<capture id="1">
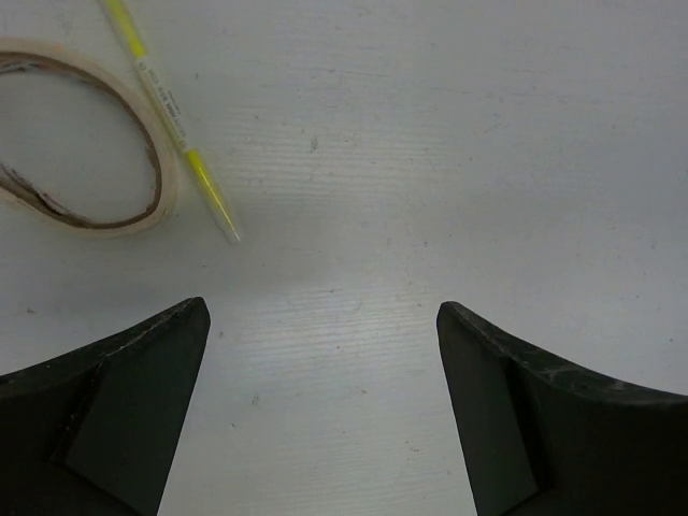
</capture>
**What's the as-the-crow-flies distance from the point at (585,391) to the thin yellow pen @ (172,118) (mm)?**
209

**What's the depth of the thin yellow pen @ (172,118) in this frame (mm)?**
210

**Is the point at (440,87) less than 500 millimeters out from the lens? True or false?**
True.

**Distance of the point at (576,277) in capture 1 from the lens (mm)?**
291

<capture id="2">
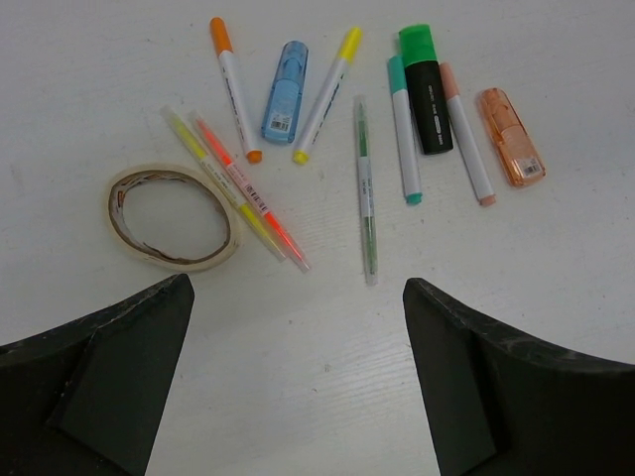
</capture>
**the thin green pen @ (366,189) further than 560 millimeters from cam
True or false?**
False.

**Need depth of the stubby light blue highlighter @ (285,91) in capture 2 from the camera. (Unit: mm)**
306

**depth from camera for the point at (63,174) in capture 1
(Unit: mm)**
207

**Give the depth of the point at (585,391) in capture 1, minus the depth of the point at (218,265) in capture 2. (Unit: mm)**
-235

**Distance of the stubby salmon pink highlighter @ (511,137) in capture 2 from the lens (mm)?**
312

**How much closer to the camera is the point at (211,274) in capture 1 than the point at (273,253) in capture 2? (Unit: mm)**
74

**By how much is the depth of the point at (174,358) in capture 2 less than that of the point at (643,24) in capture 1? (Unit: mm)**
142

